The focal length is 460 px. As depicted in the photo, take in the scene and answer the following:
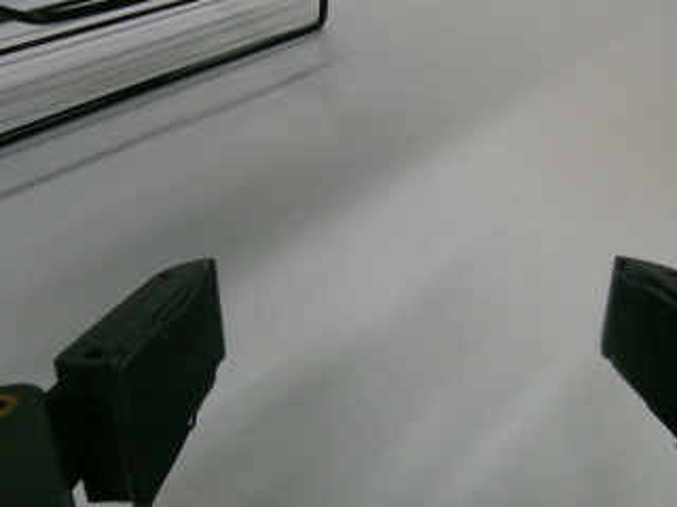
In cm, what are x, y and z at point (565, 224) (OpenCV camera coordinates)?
(8.7, -1.1, 17.1)

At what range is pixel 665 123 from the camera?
208 millimetres

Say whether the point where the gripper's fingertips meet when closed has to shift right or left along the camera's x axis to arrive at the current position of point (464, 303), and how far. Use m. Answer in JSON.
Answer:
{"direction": "right", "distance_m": 0.026}

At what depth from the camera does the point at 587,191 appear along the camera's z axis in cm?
18.1

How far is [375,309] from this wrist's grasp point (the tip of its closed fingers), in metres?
0.04

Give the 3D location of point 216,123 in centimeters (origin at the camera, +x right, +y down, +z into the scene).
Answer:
(-5.0, -5.4, 19.2)

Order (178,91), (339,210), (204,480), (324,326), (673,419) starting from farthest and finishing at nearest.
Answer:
(178,91) → (339,210) → (324,326) → (204,480) → (673,419)

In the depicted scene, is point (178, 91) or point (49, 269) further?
point (178, 91)

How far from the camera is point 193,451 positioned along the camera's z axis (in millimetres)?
122

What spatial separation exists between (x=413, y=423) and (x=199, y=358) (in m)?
0.07

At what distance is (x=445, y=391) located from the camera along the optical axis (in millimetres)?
133

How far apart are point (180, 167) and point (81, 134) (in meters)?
0.04

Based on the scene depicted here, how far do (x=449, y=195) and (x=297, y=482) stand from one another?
113mm

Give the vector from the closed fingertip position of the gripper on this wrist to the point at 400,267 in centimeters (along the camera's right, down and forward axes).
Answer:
(0.5, -0.3, 4.4)

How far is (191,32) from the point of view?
0.23m

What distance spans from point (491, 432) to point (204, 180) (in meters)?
0.13

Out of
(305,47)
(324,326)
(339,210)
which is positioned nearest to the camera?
(324,326)

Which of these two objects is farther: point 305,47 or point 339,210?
point 305,47

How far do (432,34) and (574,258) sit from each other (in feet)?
0.47

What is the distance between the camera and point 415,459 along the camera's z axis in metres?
0.12

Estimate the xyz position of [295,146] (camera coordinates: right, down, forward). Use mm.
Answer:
(-17, -43, 187)

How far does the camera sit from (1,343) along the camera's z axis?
13.7cm

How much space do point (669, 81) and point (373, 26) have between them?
0.16m

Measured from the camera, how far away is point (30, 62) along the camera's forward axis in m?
0.21

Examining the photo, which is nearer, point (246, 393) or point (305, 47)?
point (246, 393)

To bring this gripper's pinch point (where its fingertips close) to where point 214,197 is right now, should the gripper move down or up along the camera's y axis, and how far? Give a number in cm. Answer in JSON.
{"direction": "up", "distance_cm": 2.8}

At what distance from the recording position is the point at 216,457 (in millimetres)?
122
